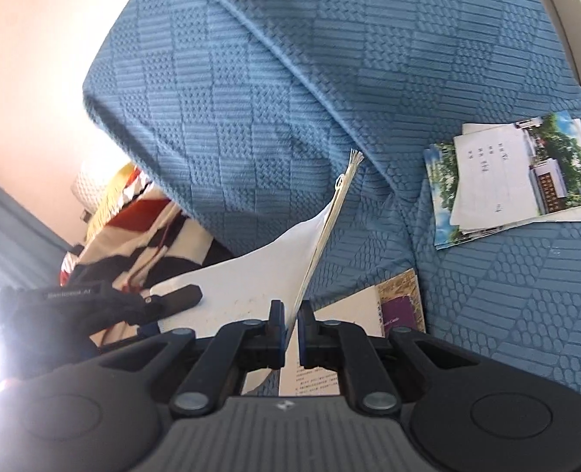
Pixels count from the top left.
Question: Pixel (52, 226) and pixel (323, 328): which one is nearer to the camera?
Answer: Pixel (323, 328) is nearer.

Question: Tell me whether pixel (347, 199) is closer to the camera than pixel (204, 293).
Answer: Nope

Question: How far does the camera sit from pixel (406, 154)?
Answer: I'd say 43.1 centimeters.

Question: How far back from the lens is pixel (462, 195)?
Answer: It's roughly 37.6 centimeters from the lens.

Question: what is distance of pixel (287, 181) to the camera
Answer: 53.7 centimeters or so.

